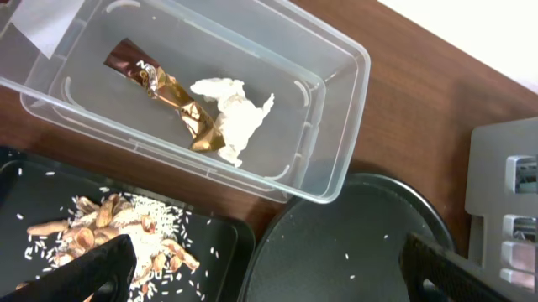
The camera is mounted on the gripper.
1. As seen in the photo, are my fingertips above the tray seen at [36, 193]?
No.
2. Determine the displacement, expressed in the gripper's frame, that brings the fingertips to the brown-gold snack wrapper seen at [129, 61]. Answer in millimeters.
Left by 143 millimeters; up by 33 millimeters; forward by 220 millimeters.
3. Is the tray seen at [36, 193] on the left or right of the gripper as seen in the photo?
Left.
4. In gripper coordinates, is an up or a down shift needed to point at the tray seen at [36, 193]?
Down.
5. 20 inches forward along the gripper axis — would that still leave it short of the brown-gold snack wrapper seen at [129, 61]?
No.
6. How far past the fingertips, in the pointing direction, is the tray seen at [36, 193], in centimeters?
15.1 centimeters.
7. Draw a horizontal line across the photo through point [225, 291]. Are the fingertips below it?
No.
